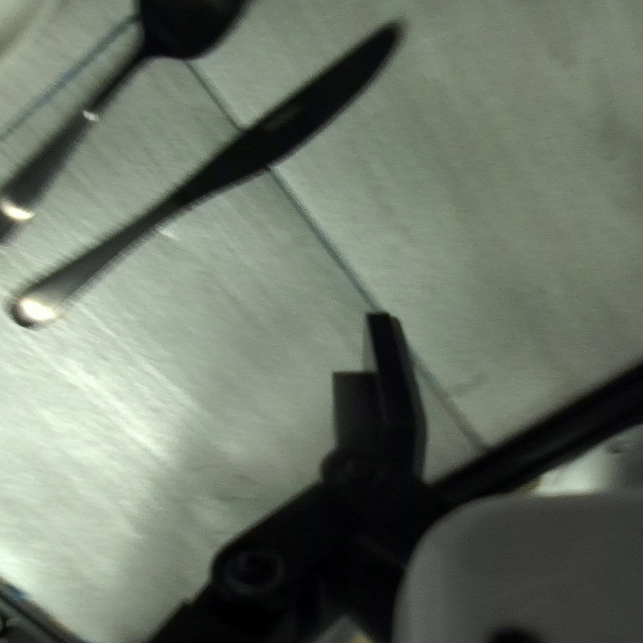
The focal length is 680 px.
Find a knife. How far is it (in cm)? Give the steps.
Location: (295, 119)
Opposite edges: (18, 323), (393, 47)
Apparent size = √((393 − 18)² + (323 − 47)²) = 466 px
Real size ≈ 24.0 cm
Distance from the camera = focal length × real size / apparent size = 680 × 24.0 / 466 = 35.0 cm
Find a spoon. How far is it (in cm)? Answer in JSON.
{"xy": [182, 43], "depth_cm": 30.2}
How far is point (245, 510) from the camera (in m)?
0.43
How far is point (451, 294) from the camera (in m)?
0.37
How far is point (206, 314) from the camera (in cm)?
36.9
